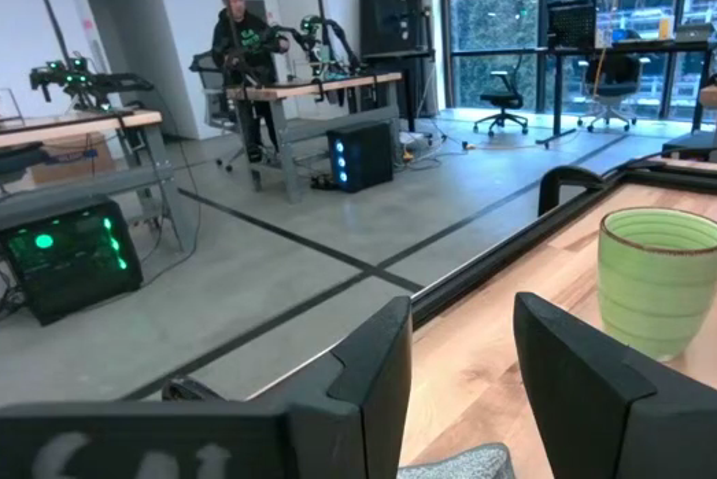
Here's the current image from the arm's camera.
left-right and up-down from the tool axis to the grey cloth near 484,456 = right by 3 centimeters, down by 15 centimeters
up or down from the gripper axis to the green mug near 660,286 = down
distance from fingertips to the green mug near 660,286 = 26 centimeters
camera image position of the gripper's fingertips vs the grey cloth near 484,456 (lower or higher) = higher
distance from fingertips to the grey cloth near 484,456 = 18 centimeters
